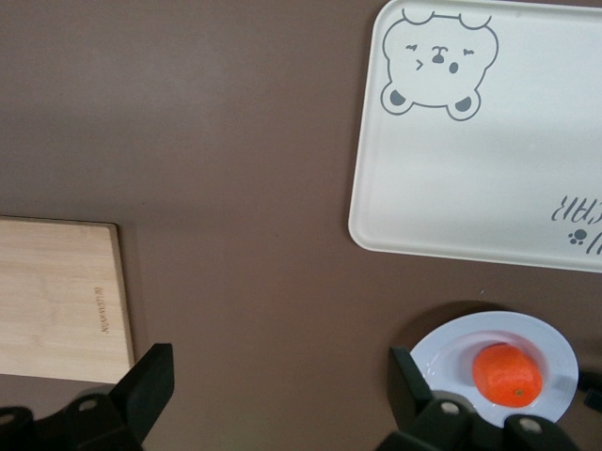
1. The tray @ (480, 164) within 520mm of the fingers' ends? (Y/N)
Y
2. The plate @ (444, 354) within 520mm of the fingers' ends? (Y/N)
Y
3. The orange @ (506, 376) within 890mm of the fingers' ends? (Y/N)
Y
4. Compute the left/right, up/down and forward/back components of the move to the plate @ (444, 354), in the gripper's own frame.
193mm right; 128mm down; 299mm forward
